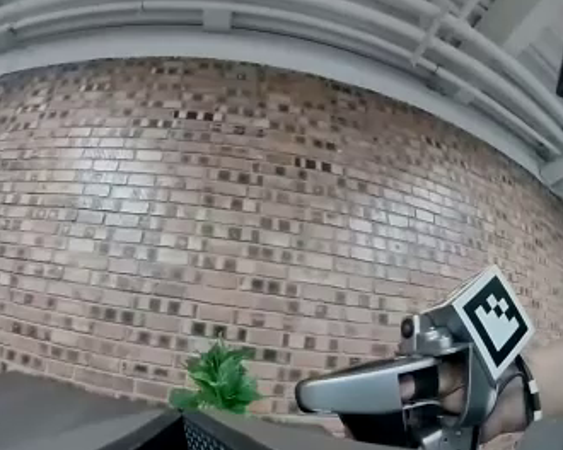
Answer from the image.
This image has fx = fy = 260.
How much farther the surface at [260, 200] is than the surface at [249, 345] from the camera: 8 in.
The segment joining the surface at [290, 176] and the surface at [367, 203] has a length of 14 in.
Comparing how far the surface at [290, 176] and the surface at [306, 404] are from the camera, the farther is the surface at [290, 176].
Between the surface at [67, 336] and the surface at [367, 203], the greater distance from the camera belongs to the surface at [367, 203].
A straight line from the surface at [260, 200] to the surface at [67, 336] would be 35 in long.
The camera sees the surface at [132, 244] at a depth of 32 in.
